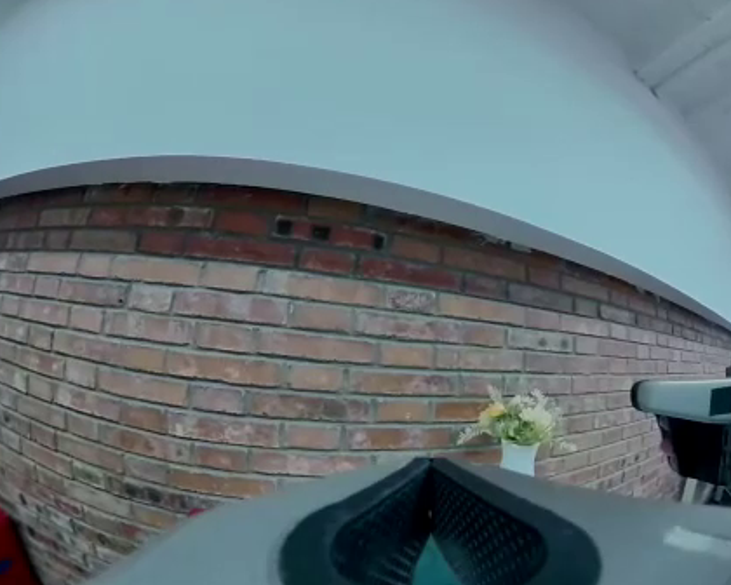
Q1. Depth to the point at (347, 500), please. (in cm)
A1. 6.6 cm

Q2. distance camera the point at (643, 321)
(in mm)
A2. 637 mm

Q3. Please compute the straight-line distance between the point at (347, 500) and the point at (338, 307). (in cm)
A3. 46.9 cm

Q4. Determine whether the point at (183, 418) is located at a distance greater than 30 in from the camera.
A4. no

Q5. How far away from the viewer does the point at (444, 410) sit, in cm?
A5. 50.9 cm

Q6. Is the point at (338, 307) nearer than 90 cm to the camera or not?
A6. yes

